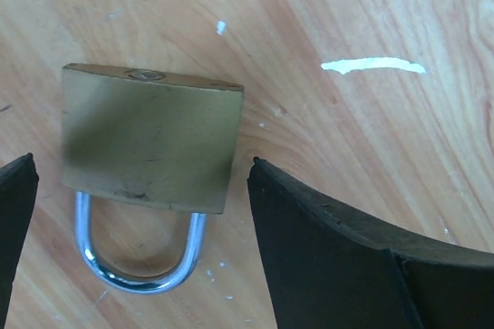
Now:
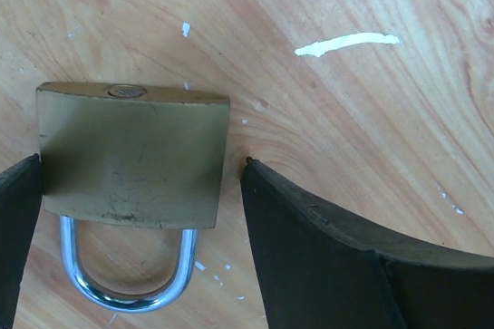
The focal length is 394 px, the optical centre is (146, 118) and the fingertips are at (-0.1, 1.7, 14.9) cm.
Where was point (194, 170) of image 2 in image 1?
[205, 155]
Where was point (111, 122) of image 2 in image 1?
[129, 102]
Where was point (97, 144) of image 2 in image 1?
[115, 123]
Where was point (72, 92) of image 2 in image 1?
[96, 72]
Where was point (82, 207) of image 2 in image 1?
[98, 183]
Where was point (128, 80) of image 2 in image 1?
[158, 67]
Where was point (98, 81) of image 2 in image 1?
[129, 64]
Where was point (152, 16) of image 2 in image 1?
[191, 10]
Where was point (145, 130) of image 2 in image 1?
[161, 111]
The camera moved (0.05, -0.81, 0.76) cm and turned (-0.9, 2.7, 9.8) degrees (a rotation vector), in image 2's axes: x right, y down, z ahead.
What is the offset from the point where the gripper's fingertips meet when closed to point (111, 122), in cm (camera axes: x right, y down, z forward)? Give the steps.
Match in image 1: (129, 102)
Lens distortion: small
Without the rotation = (129, 102) rotated by (0.9, -2.7, -9.8) degrees = (107, 100)
Parallax in y = 100 − 122 = -22 px
Pixels from centre = 100 − 118 = -18 px
Depth = (focal length × move down − pixels from centre × move ahead) / parallax = (394 × (-0.81) − (-18) × 0.76) / (-22) = (-319.14 − (-13.68)) / (-22) = -305.46 / (-22) = 13.9 cm
Right of the camera = (x − centre x) × depth / focal length = (111 − 146) × 13.9 / 394 = -1.2 cm
Down from the camera = (y − centre y) × depth / focal length = (122 − 118) × 13.9 / 394 = 0.1 cm
Offset = (right, down, depth) − fingertips = (-1.2, 0.1, 13.9) − (-0.1, 1.7, 14.9) = (-1.1, -1.6, -1.0) cm
Would the fingertips close on that exact spot? maybe
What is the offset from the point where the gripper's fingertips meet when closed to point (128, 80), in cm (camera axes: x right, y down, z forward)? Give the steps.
Match in image 1: (158, 67)
Lens distortion: small
Without the rotation = (158, 67) rotated by (0.9, -2.7, -9.8) degrees = (130, 61)
Parallax in y = 61 − 80 = -19 px
Pixels from centre = 61 − 118 = -57 px
Depth = (focal length × move down − pixels from centre × move ahead) / parallax = (394 × (-0.81) − (-57) × 0.76) / (-19) = (-319.14 − (-43.32)) / (-19) = -275.82 / (-19) = 14.5 cm
Right of the camera = (x − centre x) × depth / focal length = (128 − 146) × 14.5 / 394 = -0.7 cm
Down from the camera = (y − centre y) × depth / focal length = (80 − 118) × 14.5 / 394 = -1.4 cm
Offset = (right, down, depth) − fingertips = (-0.7, -1.4, 14.5) − (-0.1, 1.7, 14.9) = (-0.6, -3.1, -0.4) cm
Would the fingertips close on that exact spot? no
